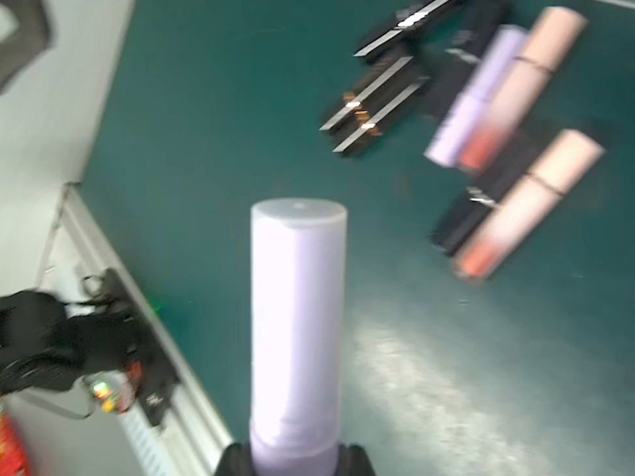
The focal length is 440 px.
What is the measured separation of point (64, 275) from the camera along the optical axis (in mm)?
625

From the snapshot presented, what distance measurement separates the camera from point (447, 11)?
0.287 m

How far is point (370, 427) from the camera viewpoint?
0.990ft

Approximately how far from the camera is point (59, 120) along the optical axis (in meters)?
0.616

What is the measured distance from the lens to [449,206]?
0.280 m

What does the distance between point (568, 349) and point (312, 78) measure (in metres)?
0.249

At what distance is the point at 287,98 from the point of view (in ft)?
1.219

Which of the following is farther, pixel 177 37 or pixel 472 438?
pixel 177 37

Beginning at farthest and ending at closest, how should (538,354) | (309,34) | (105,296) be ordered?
(105,296) → (309,34) → (538,354)

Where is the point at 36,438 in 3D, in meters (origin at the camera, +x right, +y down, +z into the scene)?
(-0.424, 0.280, 0.635)

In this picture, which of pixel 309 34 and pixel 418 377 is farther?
pixel 309 34

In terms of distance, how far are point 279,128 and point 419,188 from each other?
14.1cm

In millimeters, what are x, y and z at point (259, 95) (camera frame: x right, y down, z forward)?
(-53, -122, 392)

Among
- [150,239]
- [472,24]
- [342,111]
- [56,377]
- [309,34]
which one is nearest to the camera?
[472,24]

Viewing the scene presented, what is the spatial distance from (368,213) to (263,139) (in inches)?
5.06

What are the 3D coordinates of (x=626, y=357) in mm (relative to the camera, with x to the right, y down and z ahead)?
(146, 53, 223)

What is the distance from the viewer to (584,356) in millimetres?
234

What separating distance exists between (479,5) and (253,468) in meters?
0.286

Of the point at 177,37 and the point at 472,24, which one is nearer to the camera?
the point at 472,24

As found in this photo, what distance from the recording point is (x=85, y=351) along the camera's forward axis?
17.07 inches

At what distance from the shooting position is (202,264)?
0.423 m

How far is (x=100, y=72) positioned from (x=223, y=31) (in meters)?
0.294

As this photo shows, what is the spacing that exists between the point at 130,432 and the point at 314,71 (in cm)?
40.7
